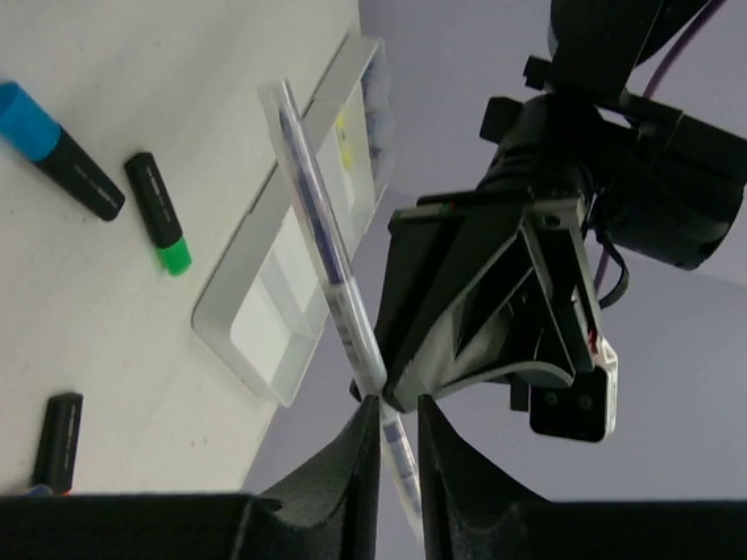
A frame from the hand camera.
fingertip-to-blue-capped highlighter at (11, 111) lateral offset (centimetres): 19.7 left
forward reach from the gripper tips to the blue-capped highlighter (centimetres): 16.6
